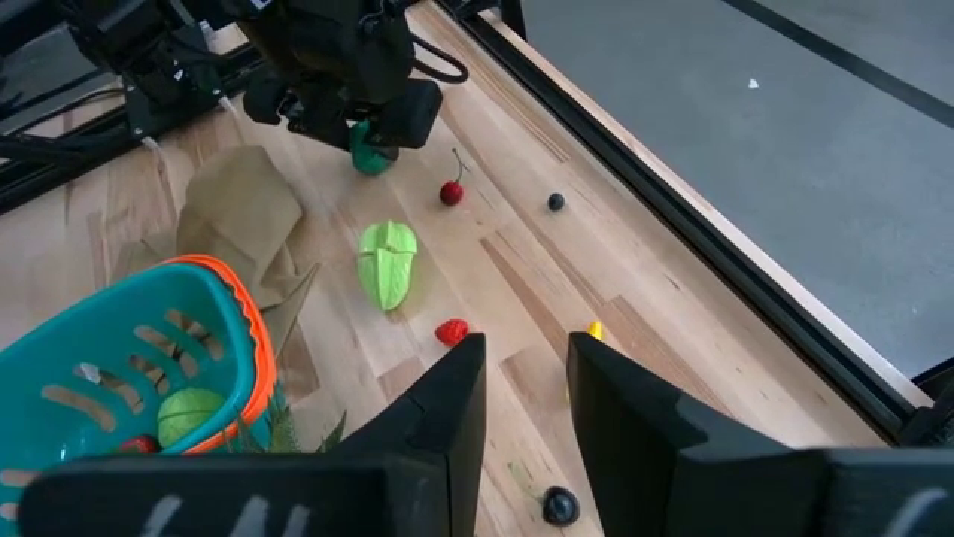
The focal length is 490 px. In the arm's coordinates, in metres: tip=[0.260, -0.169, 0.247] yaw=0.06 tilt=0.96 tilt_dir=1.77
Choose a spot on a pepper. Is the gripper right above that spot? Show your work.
Pepper: at (367, 152)
Going straight down, the gripper lands at: (574, 506)
Offset right in the picture: about -0.172 m
Offset up in the picture: about 0.319 m
Picture right, in the arm's axes = (cos(yaw), sin(yaw)) = (cos(0.06), sin(0.06)) = (0.998, 0.060)
Picture up, in the arm's axes = (-sin(yaw), cos(yaw)) = (-0.060, 0.998)
Move = offset right * picture right + offset up * picture up = -0.172 * (0.998, 0.060) + 0.319 * (-0.060, 0.998) = (-0.191, 0.308) m
New position = tip + move = (0.260, -0.169) + (-0.191, 0.308) = (0.069, 0.139) m
Length of the move = sqrt((-0.191)^2 + 0.308^2) = 0.362 m
Lined up (within 0.02 m)? 0.362 >= 0.02, so no
